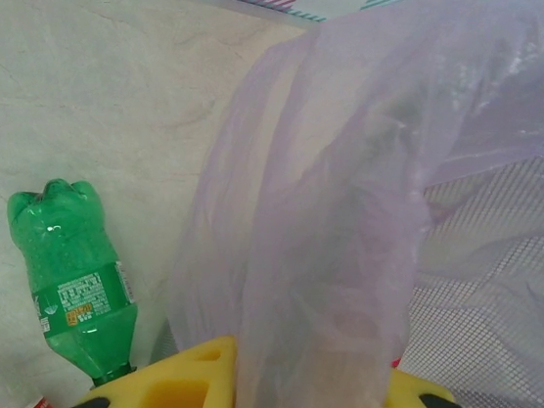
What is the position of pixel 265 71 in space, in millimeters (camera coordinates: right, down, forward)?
(-7, -142, 416)

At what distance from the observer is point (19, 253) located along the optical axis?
279 millimetres

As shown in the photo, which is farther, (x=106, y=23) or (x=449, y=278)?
(x=106, y=23)

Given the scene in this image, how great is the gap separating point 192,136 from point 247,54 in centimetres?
12.4

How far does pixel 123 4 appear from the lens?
1.216 ft

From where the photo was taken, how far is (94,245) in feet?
0.855

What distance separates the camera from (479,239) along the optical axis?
0.800 feet

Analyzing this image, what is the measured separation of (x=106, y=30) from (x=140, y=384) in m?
0.372

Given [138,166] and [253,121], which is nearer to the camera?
[138,166]

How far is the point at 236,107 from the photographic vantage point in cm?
39.7

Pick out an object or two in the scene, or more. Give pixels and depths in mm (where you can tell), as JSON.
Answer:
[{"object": "lilac bag", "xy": [342, 171]}, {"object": "green bottle", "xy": [73, 289], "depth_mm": 240}]

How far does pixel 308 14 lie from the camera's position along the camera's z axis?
0.497 metres

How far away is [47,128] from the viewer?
31.0 cm

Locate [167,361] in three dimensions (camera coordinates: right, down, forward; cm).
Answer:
(-2.1, 3.1, 7.5)

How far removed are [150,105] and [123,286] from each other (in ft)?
0.579

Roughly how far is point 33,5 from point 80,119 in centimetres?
11.3

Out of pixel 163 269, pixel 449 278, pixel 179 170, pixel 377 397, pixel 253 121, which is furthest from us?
pixel 253 121

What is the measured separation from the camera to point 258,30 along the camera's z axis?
43.9cm
